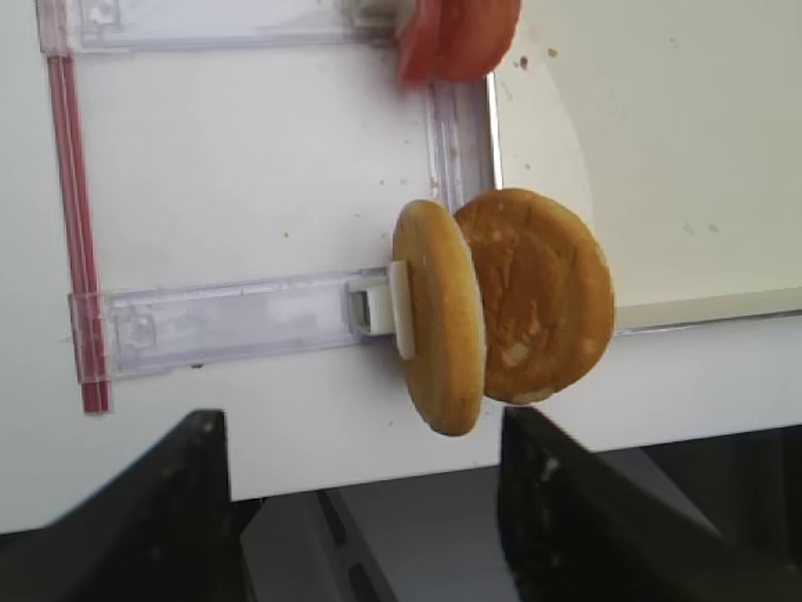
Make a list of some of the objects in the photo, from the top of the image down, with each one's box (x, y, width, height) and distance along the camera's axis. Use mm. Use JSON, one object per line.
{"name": "red toy tomato slice", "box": [433, 0, 88, 82], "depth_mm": 264}
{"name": "red toy tomato slice", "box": [400, 0, 41, 89], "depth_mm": 265}
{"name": "red plastic strip", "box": [47, 55, 62, 359], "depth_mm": 292}
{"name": "brown toy bun", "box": [456, 190, 159, 214], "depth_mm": 257}
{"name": "brown toy bun", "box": [393, 201, 92, 235], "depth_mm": 232}
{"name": "clear plastic holder", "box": [71, 268, 316, 115], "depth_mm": 302}

